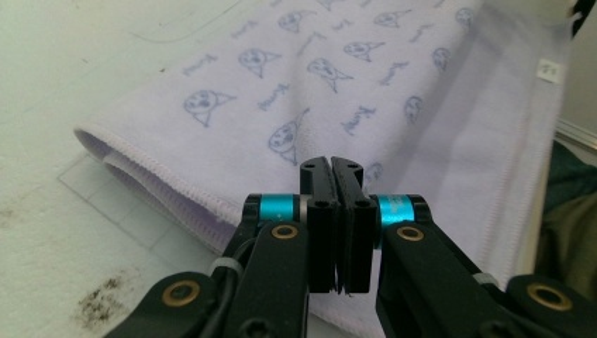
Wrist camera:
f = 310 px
For this photo, is the surface at (27,44) or the surface at (389,303) closer to the camera? the surface at (389,303)
Estimate the true distance between the surface at (126,221) and the surface at (223,176). Answer in millimetres. 58 millimeters
Which is nearer to us in this shot, the surface at (130,161) or the surface at (334,254)? the surface at (334,254)
How far apart, point to point, are the surface at (334,254) and the surface at (130,161)? Answer in millimetres. 113 millimeters
how about the surface at (306,71), is it farther than 90 millimeters from the camera
(yes/no) yes
Depth estimate for the surface at (223,176), please. Answer in millimetres. 155 millimeters
The surface at (126,221) is how far from the camera? Answer in millimetres. 159 millimeters
Distance between the surface at (389,303) and the surface at (306,71) please
Answer in millimetres. 170 millimeters
